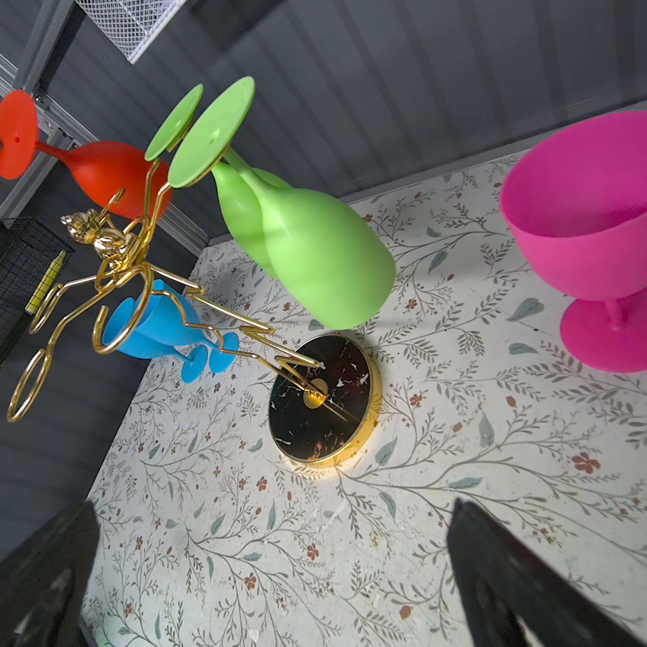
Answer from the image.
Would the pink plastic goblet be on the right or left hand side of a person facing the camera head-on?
left
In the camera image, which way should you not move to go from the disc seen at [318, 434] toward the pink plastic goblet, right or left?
left
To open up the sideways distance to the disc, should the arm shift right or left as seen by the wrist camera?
left
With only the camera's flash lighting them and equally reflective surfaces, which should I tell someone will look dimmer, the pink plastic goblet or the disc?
the disc
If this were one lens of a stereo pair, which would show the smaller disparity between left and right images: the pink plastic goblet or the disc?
the disc
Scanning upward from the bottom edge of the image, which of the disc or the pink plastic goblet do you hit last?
the pink plastic goblet
